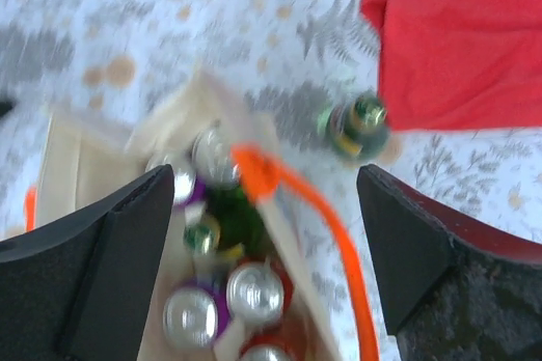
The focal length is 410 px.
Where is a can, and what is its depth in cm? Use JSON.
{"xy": [195, 315], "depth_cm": 37.7}
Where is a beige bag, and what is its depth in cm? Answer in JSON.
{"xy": [93, 155], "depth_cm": 31.0}
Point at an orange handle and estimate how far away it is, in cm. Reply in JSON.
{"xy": [262, 172], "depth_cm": 25.7}
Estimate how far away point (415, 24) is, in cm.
49.0
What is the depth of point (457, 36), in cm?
48.7
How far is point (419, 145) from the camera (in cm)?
49.2
